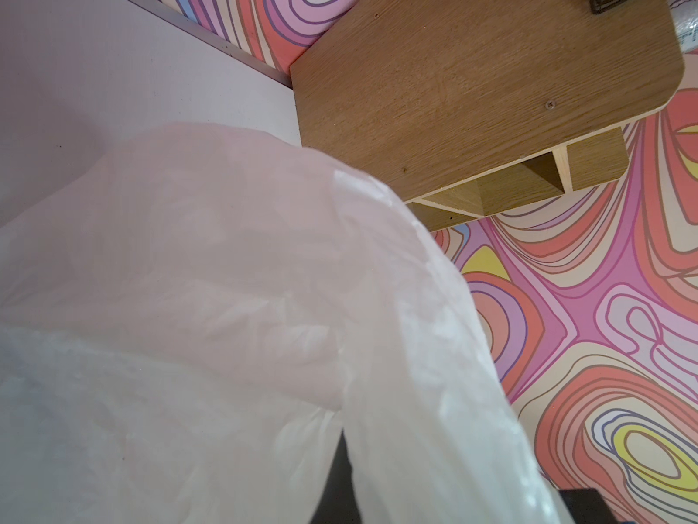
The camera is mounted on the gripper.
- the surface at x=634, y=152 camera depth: 51.9 cm.
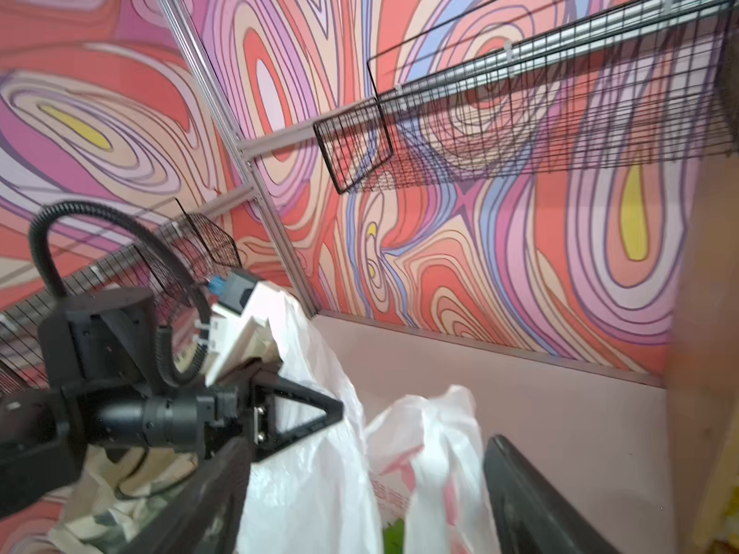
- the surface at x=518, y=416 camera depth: 48.7 cm.
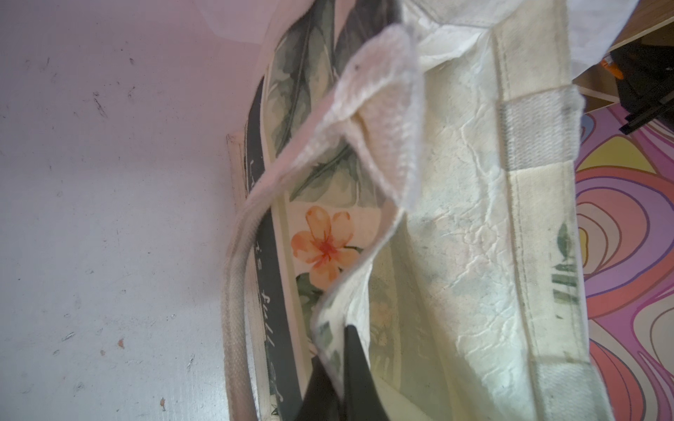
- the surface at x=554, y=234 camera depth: 14.7 cm.
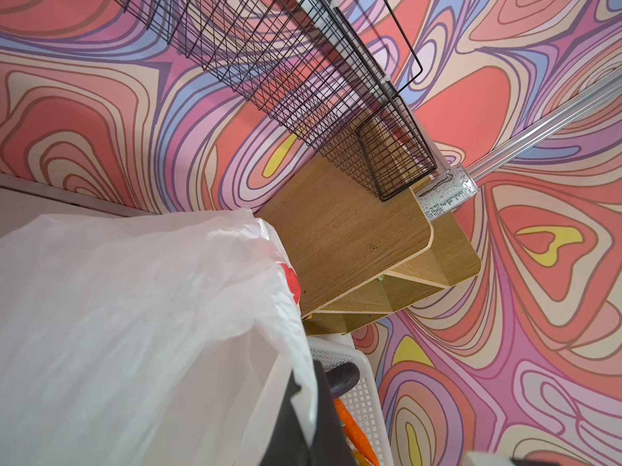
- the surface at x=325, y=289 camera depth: 44.4 cm.
